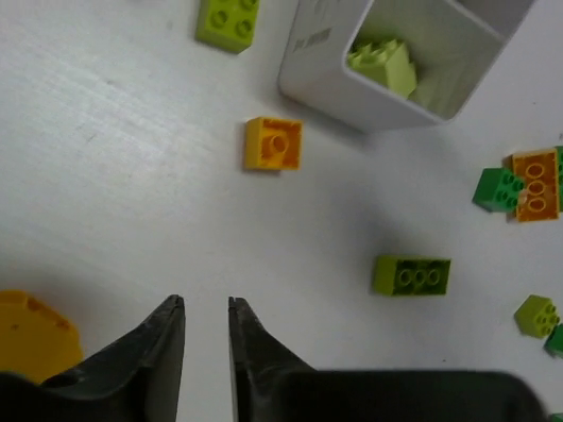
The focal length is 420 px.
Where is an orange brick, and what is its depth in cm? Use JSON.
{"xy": [538, 167], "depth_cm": 37.5}
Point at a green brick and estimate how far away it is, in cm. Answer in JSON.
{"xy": [225, 26], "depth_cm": 24.7}
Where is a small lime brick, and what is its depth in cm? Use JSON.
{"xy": [538, 318], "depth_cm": 42.0}
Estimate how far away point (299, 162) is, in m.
0.278
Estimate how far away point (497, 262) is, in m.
0.409
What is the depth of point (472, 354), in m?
0.416
